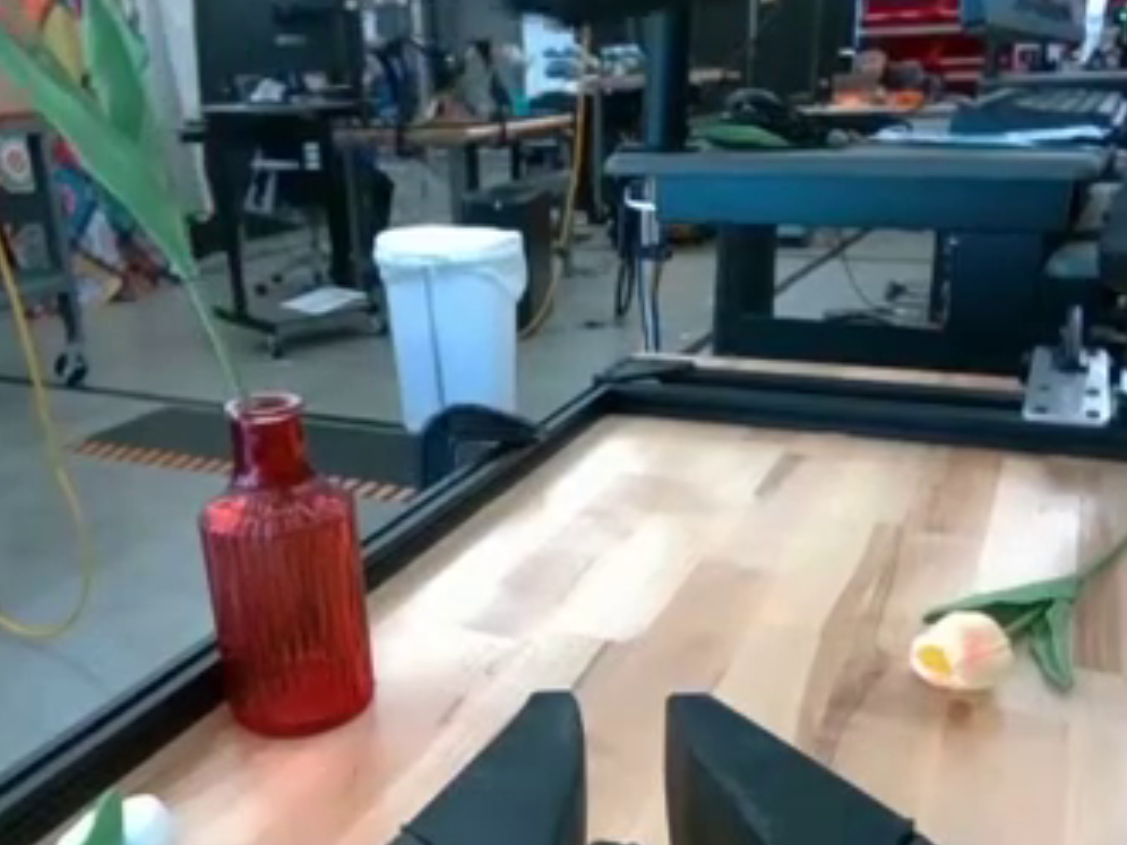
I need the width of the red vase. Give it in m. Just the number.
0.058
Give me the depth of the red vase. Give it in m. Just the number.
0.401
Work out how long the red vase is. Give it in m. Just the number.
0.130
